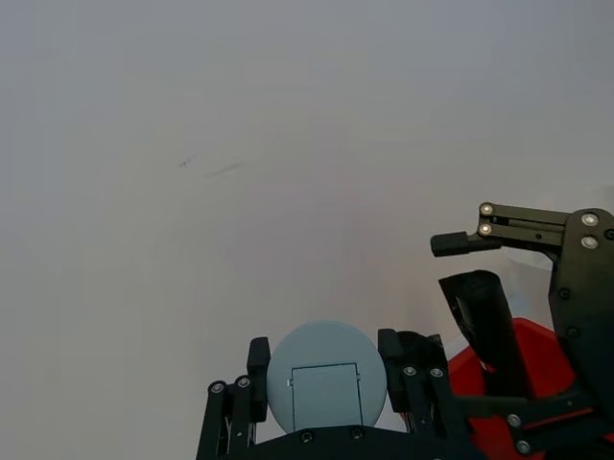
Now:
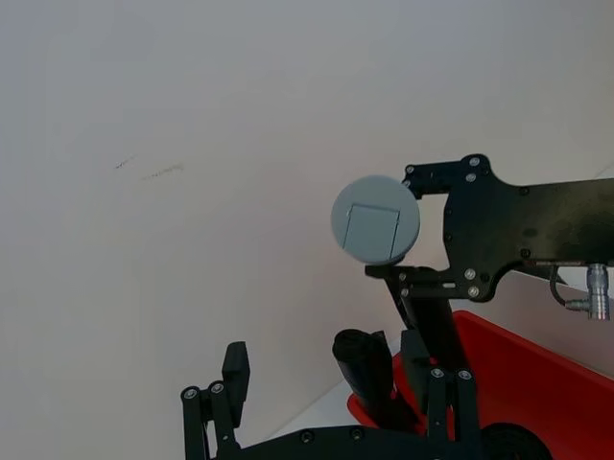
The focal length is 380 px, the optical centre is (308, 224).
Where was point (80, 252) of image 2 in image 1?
[143, 246]
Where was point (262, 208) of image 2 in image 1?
[315, 208]
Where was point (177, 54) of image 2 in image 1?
[238, 56]
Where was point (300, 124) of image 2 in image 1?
[355, 124]
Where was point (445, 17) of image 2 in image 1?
[504, 15]
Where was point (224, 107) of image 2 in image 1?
[281, 108]
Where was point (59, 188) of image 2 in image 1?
[127, 184]
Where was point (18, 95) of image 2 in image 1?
[95, 96]
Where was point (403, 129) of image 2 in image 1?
[457, 131]
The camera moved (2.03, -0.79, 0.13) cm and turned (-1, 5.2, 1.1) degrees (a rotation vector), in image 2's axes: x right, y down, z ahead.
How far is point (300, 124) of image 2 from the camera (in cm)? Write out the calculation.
Same point in image 1: (355, 124)
Lens distortion: small
Without the rotation = (355, 124) rotated by (1, -5.2, -1.1) degrees = (318, 117)
Parallax in x = 318 - 300 = 18 px
Pixels from centre = 318 - 308 = 10 px
Depth = (focal length * move right - pixels from centre * move ahead) / parallax = (380 * 2.03 - 10 * 0.13) / 18 = (771.4 - 1.3) / 18 = 770.1 / 18 = 42.8 cm
